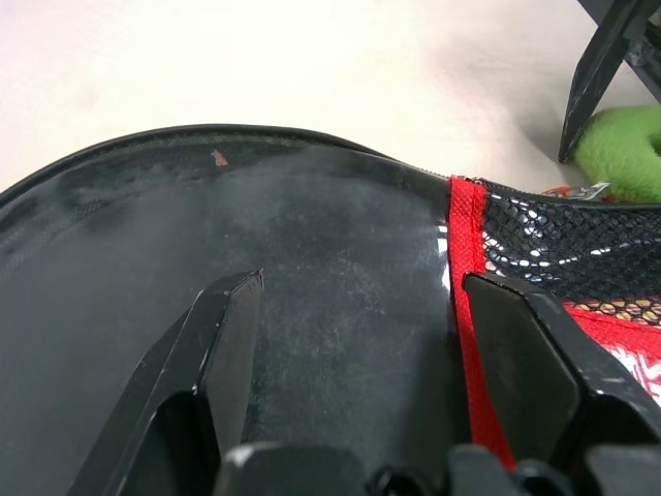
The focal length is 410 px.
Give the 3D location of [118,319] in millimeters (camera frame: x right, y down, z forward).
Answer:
(-59, 19, 113)

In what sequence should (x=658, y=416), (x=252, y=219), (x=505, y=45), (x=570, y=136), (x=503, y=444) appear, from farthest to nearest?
(x=505, y=45) > (x=570, y=136) > (x=252, y=219) > (x=503, y=444) > (x=658, y=416)

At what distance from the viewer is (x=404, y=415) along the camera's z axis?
0.330 feet

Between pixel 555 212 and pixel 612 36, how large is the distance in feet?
0.325

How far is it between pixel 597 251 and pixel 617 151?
0.222ft

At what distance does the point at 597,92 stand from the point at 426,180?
0.333 ft

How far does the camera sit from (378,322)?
0.114m

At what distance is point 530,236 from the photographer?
125mm

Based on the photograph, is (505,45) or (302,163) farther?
(505,45)

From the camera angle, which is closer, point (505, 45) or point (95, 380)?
point (95, 380)

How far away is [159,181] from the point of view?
0.451 feet

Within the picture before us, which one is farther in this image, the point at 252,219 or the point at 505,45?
the point at 505,45

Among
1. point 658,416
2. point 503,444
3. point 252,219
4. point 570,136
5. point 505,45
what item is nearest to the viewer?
point 658,416

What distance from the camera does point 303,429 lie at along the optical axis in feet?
0.327

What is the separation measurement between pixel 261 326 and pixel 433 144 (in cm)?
12.9

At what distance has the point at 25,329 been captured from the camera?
4.31 inches

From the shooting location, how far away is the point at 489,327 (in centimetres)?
9.4

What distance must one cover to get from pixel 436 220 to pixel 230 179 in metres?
0.070

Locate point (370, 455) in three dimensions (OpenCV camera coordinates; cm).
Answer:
(0.9, 4.9, 9.6)

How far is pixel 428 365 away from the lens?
0.107m

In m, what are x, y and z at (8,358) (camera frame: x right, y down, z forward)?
(-0.083, 0.028, 0.104)

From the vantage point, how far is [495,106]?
214 millimetres

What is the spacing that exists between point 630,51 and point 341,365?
18.2 centimetres
